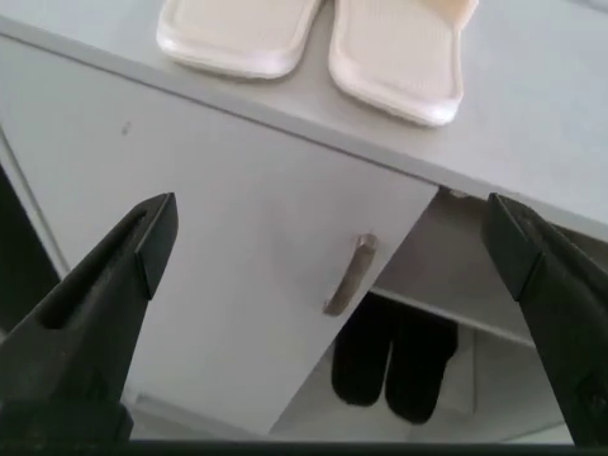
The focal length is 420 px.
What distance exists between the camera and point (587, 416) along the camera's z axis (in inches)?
3.30

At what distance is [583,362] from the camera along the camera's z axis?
0.282 ft

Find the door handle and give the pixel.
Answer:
(347, 274)

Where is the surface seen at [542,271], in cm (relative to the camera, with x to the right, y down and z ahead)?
(5.9, 1.1, 10.2)

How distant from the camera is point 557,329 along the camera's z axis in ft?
0.312

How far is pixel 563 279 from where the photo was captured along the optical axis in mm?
94

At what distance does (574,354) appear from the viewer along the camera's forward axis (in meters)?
0.089

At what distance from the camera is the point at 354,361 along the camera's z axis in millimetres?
626

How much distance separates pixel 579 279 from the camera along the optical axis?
0.305 feet

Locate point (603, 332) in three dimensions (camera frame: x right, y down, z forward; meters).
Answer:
(0.058, 0.020, 0.080)

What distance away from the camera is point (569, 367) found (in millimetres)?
91
